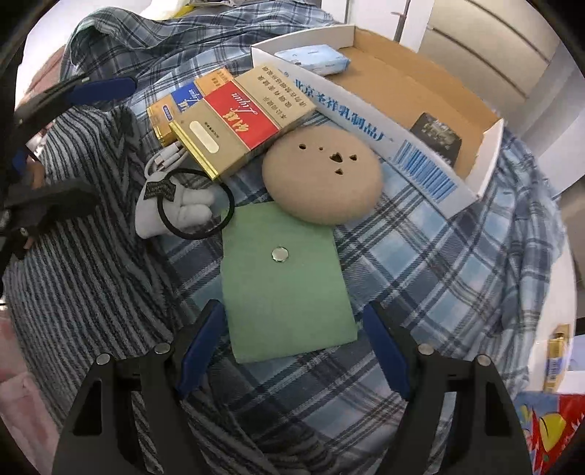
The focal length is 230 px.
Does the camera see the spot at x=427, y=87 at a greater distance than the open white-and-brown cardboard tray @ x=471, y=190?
yes
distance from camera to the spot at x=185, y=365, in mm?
66 mm
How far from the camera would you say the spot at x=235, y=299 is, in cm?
12.2 cm
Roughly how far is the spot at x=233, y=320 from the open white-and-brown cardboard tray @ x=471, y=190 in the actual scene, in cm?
17.0 cm
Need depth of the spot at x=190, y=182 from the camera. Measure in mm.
149 mm
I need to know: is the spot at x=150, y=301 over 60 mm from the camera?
yes
